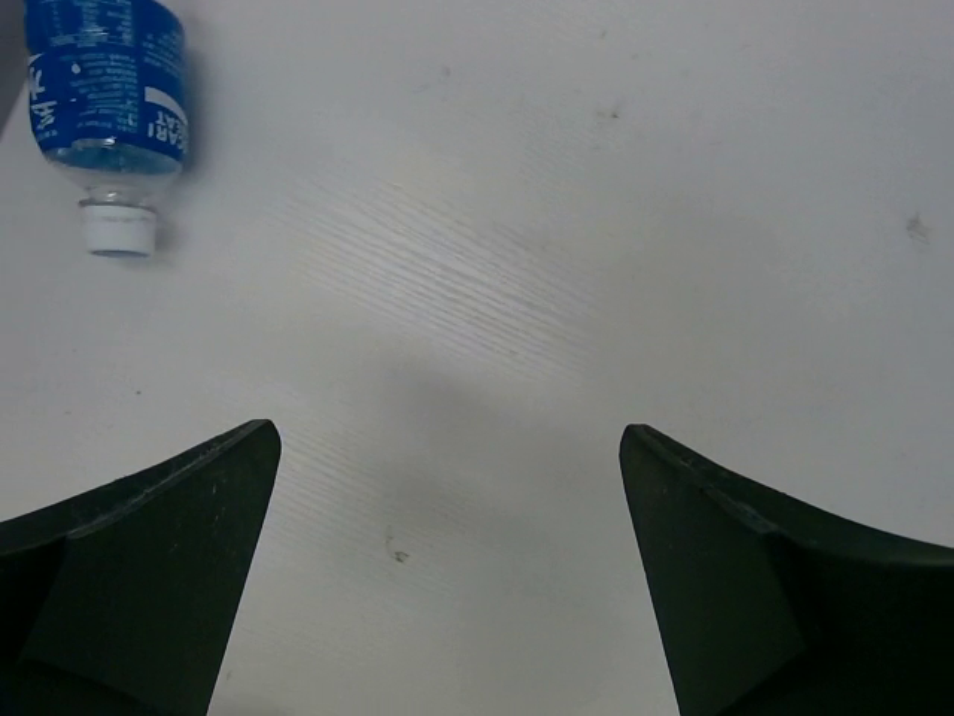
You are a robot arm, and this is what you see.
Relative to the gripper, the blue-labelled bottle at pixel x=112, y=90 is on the left.
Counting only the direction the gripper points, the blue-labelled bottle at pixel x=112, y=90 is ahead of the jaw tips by 0.166 meters.
